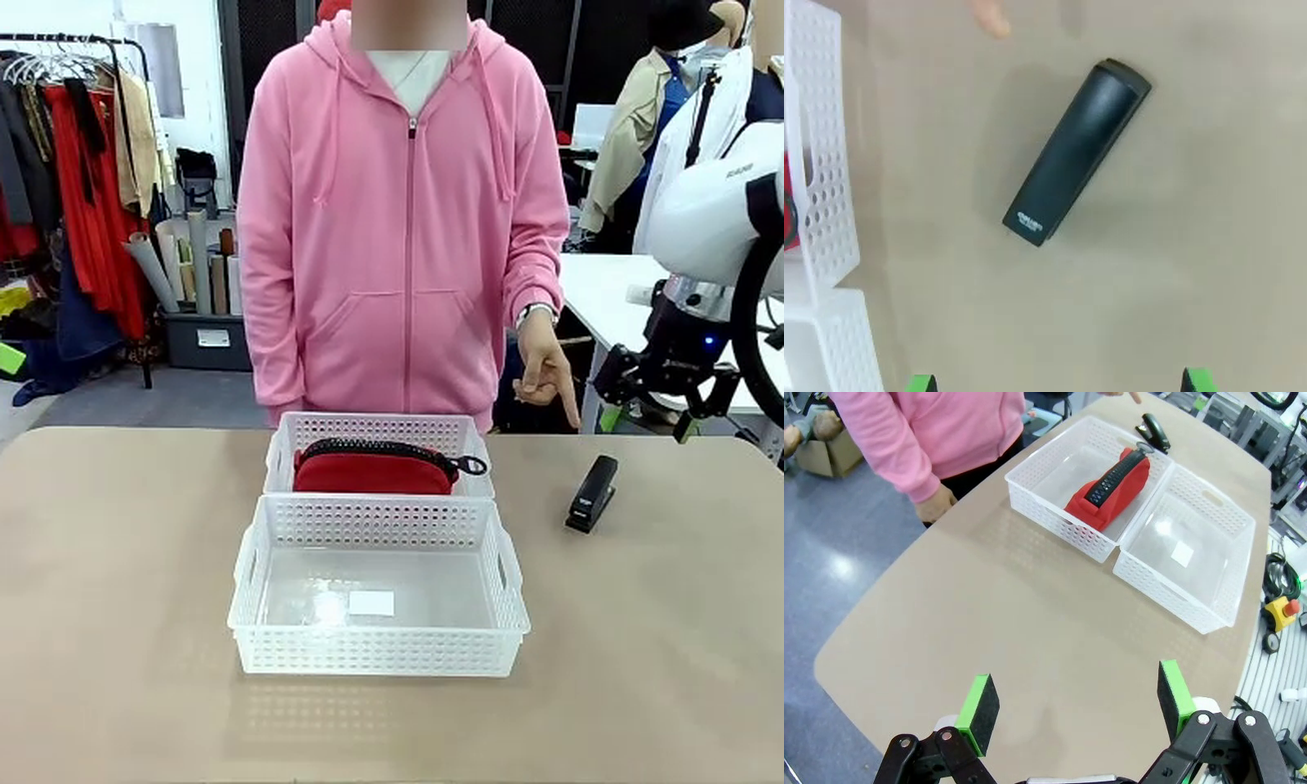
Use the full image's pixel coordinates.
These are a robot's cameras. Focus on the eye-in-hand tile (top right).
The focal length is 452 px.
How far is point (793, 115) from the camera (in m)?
0.225
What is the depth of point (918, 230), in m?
0.313
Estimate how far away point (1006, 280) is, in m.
0.314
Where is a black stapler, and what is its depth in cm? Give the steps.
Pixel: (1077, 152)
Opposite edges: (1051, 135), (1097, 166)
Apparent size = √((1097 - 1051)² + (166 - 135)²) = 55 px
Physical size ≈ 3.0 cm
Distance from the camera = focal length × physical size / apparent size = 452 × 3.0 / 55 = 24.7 cm
